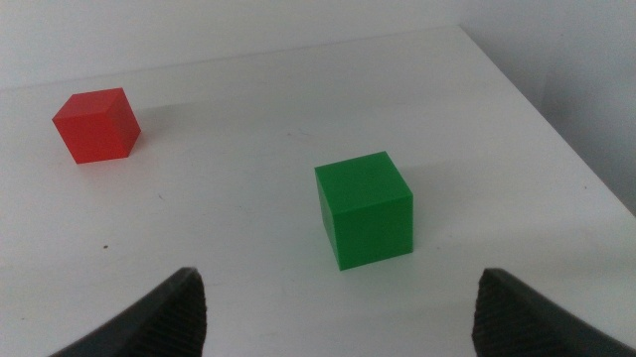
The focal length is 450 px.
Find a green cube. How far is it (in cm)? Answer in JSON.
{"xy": [365, 209], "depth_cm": 26.5}
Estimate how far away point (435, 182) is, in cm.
35.0
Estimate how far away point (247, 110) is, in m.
0.49
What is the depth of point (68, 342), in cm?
27.5
